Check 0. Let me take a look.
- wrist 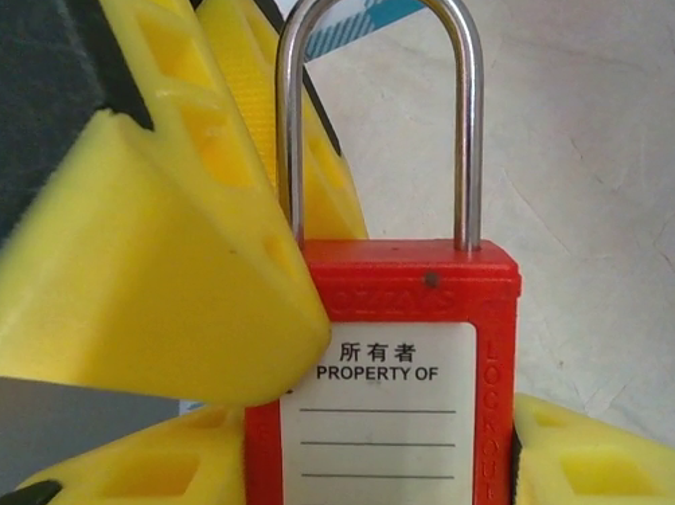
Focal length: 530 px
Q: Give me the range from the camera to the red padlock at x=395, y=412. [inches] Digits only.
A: 2.9
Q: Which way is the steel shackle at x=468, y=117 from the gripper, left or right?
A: right
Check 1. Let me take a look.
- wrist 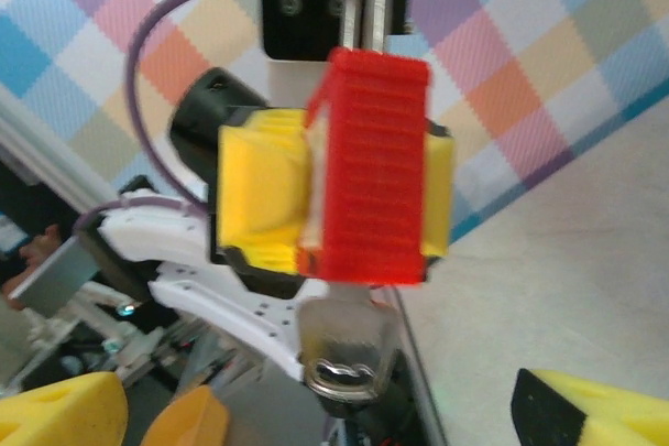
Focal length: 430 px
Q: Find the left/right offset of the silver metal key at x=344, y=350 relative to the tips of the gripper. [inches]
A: 0.2 to the right
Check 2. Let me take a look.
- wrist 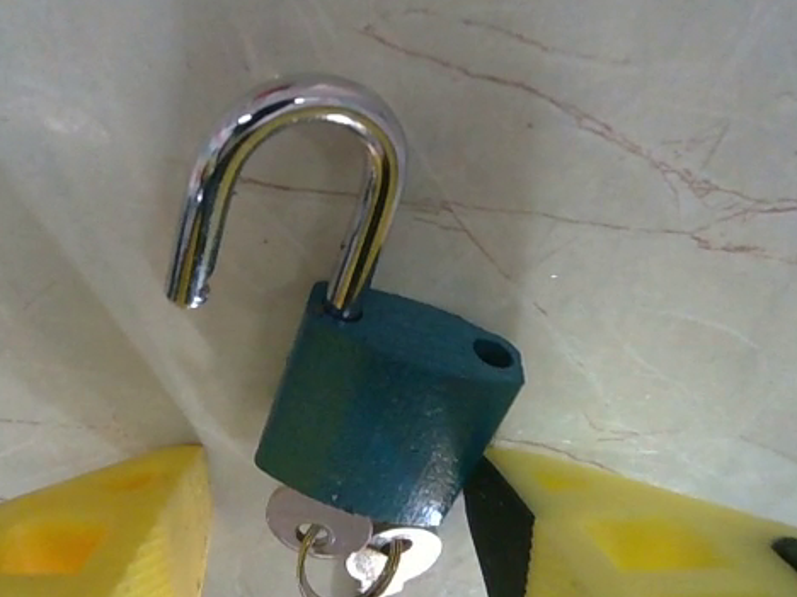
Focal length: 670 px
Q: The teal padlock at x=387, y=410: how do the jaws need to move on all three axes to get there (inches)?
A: 0.2 to the right, then 0.9 up, then 0.5 back
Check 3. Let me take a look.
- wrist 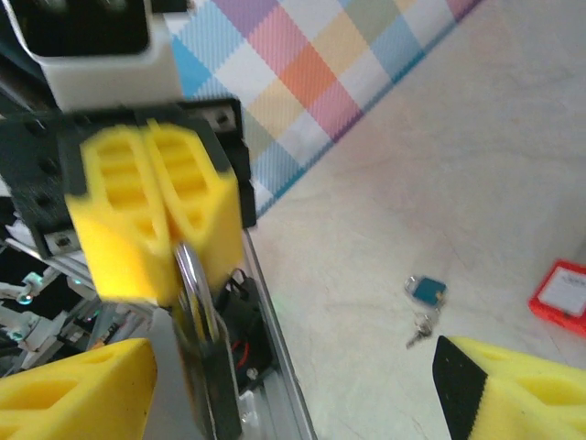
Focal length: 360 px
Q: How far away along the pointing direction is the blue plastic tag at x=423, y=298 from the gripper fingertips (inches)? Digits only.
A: 8.5
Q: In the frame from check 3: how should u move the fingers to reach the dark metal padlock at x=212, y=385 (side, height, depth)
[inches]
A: 0.8 to the left, then 0.0 down, then 0.3 back
